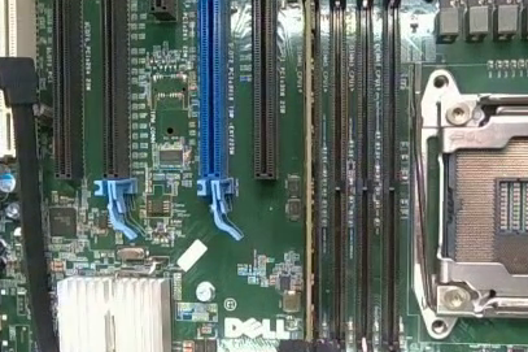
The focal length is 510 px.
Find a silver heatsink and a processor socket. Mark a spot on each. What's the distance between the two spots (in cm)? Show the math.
Silver heatsink: pixel (114, 326), depth ≈ 20.1 cm
Processor socket: pixel (520, 207), depth ≈ 19.1 cm
Difference in the image plane ≈ 16.3 cm
Depth difference = 20.1 - 19.1 = 1.0 cm
Total distance = √(difference in the image plane² + depth difference²) = √(16.3² + 1.0²) = 16.3 cm
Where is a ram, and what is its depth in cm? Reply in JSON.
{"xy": [309, 156], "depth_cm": 19.6}
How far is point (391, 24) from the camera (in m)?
0.194
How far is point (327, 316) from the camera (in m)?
0.200
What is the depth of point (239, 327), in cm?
20.7
